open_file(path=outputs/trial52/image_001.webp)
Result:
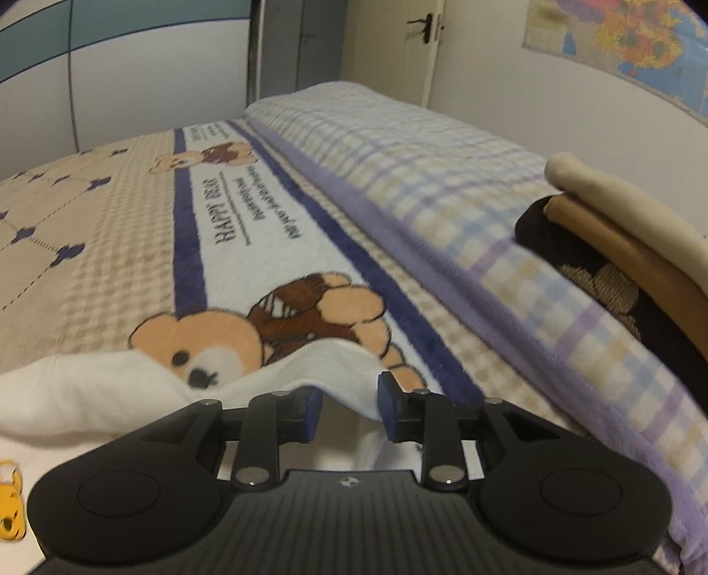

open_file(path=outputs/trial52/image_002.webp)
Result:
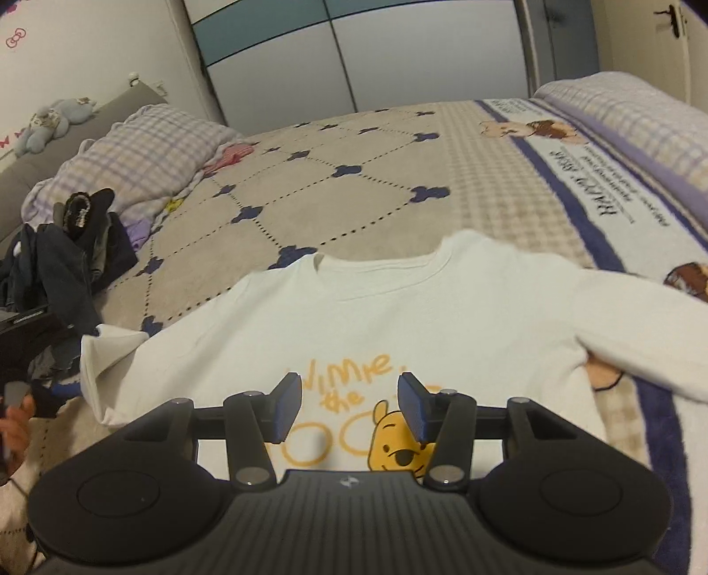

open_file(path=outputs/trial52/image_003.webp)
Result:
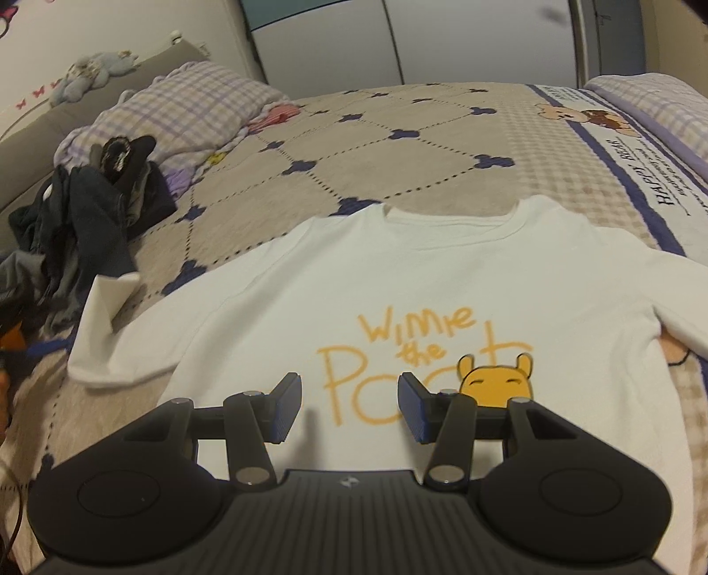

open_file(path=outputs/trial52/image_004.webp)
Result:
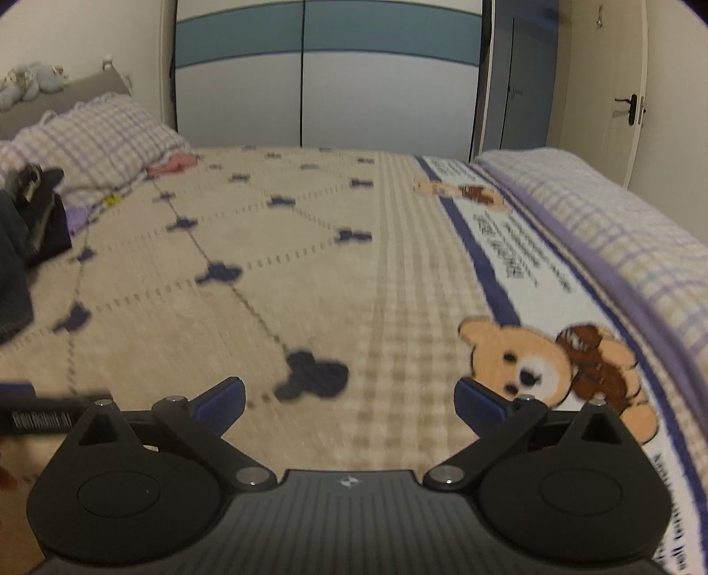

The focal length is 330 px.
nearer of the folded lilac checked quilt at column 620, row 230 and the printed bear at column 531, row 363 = The printed bear.
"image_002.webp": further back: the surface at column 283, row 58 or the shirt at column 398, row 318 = The surface at column 283, row 58.
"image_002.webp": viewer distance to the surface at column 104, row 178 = 62.9 cm.
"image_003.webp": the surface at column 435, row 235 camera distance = 27.7 cm.
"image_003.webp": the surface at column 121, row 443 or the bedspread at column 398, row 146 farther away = The bedspread at column 398, row 146.
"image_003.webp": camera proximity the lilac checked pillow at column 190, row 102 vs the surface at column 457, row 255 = The surface at column 457, row 255.
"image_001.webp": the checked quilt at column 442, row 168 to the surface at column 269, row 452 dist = 41.7 cm.
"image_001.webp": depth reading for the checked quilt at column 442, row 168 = 39.8 cm.
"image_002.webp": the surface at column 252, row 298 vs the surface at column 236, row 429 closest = The surface at column 236, row 429.
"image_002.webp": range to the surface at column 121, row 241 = 56.3 cm.
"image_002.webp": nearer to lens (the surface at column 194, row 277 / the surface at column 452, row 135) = The surface at column 194, row 277.
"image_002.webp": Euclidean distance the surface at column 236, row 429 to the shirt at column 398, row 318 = 20.0 cm.
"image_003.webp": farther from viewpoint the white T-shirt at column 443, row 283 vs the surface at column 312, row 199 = The surface at column 312, row 199.
